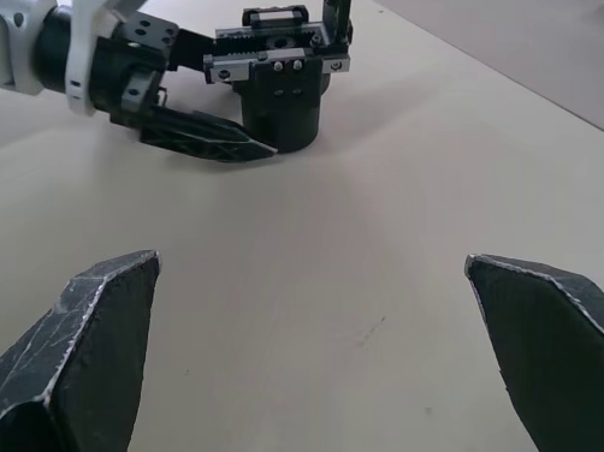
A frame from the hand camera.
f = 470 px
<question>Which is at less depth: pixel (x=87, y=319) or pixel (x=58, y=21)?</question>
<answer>Pixel (x=87, y=319)</answer>
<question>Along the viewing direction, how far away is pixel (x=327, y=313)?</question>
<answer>21.4 centimetres</answer>
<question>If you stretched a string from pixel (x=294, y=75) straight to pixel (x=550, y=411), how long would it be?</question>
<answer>20.3 centimetres</answer>
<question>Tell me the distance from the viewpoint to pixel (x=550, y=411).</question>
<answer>7.9 centimetres</answer>
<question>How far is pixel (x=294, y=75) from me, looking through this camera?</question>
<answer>24.4 centimetres</answer>
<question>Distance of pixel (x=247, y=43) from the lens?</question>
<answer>25.4 centimetres</answer>
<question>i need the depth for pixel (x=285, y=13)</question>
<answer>25.8 centimetres</answer>
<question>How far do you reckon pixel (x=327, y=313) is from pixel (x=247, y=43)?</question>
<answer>15.0 centimetres</answer>
